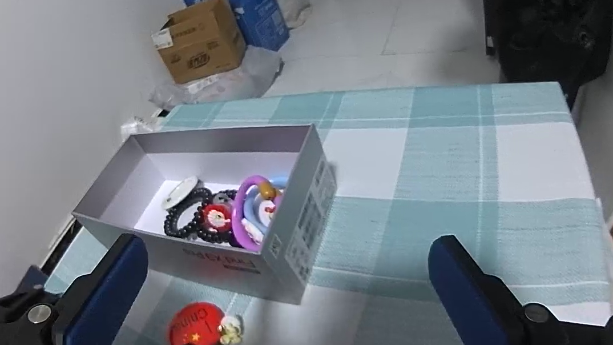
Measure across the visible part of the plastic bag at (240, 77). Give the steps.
True size ≈ 45.0 cm
Edge pixels: (165, 109), (281, 60)
Apparent size = √((281 − 165)² + (109 − 60)²) = 126 px
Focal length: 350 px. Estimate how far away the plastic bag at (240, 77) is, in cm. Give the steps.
Depth = focal length × true size ÷ apparent size = 350 × 45.0 ÷ 126 = 125.0 cm
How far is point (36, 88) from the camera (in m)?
0.818
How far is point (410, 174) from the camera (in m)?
0.239
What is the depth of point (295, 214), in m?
0.191
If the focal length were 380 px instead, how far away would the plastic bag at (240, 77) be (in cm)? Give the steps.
Depth = focal length × true size ÷ apparent size = 380 × 45.0 ÷ 126 = 135.7 cm
